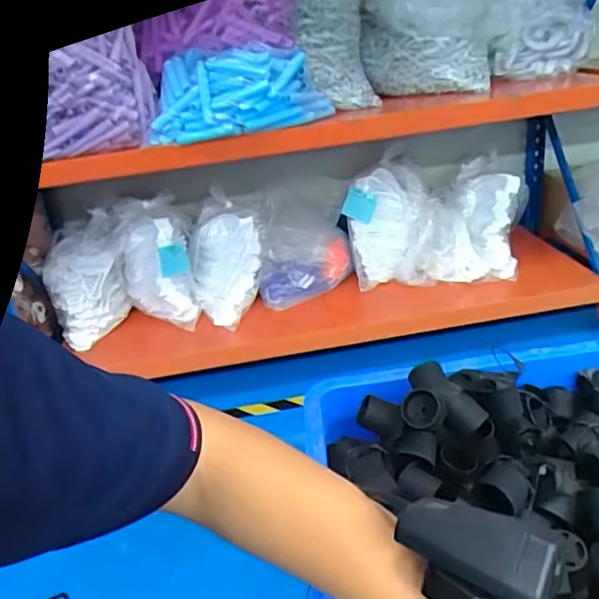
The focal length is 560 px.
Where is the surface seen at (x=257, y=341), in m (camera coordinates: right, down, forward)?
(-0.134, 0.134, 1.774)

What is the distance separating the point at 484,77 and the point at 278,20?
0.657m

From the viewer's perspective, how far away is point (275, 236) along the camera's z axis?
1.813 m

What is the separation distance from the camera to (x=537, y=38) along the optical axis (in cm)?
181.4

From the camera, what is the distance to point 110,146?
1346mm

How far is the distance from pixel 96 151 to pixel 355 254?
863 millimetres

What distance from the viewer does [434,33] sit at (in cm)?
146.8

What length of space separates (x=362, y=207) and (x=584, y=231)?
0.716 metres

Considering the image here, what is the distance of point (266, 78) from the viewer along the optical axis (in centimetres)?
128.9

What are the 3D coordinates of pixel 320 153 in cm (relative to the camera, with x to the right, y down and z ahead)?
(7.2, -49.0, 187.3)

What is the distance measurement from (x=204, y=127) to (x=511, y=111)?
73.7cm

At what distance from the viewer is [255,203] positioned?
1.929 m

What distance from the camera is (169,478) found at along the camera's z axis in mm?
303

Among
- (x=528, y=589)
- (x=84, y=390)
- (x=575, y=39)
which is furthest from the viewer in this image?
(x=575, y=39)

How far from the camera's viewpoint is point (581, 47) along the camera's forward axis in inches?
61.50

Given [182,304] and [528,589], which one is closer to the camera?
[528,589]

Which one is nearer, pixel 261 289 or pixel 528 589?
pixel 528 589

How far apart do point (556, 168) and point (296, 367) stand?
1212 mm

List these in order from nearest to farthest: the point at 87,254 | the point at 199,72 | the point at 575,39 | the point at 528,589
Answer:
1. the point at 528,589
2. the point at 199,72
3. the point at 575,39
4. the point at 87,254

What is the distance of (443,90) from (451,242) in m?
0.457

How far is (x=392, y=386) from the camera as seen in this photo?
21.91 inches

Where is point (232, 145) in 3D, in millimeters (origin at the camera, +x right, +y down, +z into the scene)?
(-160, -367, 1326)

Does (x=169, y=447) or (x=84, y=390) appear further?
(x=169, y=447)
